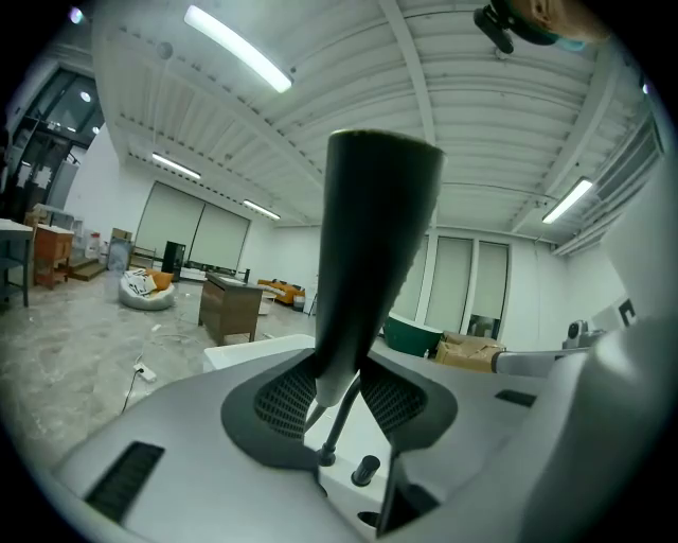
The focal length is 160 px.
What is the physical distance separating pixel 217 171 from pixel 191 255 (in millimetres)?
2751

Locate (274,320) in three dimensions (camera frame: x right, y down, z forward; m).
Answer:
(-1.236, 0.968, 2.988)

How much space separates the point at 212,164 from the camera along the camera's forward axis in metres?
2.497

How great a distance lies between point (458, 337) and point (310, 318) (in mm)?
3175

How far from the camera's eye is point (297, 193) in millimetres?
3670

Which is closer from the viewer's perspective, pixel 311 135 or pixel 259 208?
pixel 311 135

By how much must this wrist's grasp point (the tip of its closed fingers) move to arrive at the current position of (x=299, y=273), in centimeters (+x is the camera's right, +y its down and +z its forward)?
(-121.5, -1.7, 488.5)

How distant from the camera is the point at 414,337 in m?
2.647

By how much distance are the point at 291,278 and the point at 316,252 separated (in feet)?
3.949

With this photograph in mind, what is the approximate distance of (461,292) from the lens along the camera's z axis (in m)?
3.041

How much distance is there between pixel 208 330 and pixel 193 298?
1.560m

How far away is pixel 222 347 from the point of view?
0.665 metres

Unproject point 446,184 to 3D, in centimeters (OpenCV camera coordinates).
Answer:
(177.5, -143.4, 212.7)

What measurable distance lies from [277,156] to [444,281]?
4.244 meters

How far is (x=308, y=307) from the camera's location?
423.3 cm

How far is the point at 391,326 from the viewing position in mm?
2893

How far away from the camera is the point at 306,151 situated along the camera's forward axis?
2174mm

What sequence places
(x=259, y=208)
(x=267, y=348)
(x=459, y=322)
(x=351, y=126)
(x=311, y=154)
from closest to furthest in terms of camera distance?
(x=267, y=348) < (x=351, y=126) < (x=311, y=154) < (x=459, y=322) < (x=259, y=208)

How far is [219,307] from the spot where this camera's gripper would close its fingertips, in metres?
1.836

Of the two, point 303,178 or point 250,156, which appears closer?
point 250,156

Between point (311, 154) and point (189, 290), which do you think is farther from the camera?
point (189, 290)

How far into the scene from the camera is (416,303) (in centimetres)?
347.1

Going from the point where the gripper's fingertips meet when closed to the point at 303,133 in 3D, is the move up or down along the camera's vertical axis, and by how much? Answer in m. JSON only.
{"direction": "up", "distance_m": 1.996}

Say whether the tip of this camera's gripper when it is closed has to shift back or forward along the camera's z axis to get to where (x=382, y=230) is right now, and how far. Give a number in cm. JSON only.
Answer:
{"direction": "back", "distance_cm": 6.0}

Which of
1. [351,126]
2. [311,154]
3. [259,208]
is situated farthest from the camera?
[259,208]

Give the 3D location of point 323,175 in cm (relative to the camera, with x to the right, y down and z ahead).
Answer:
(-26.0, -182.4, 276.1)

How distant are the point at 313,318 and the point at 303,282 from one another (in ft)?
4.416
